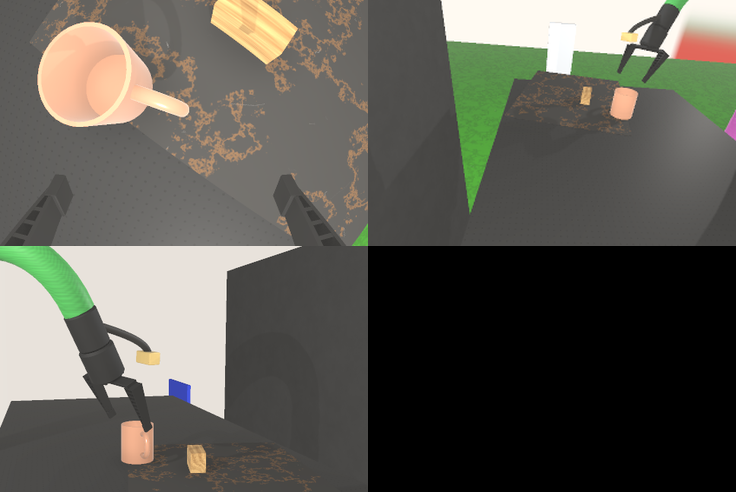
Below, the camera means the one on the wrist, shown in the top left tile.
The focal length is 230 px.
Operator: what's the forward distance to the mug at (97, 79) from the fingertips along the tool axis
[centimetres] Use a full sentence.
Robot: The gripper's remaining advance to be level with the mug at (97, 79) is 11.8 centimetres.
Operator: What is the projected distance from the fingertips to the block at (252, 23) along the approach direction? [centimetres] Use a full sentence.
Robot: Along the tool axis, the block at (252, 23) sits beyond the tool tip by 9.9 centimetres.
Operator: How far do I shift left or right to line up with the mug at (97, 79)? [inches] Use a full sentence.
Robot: The off-center distance of the mug at (97, 79) from the gripper centerline is 2.8 inches left.
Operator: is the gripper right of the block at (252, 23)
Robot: No
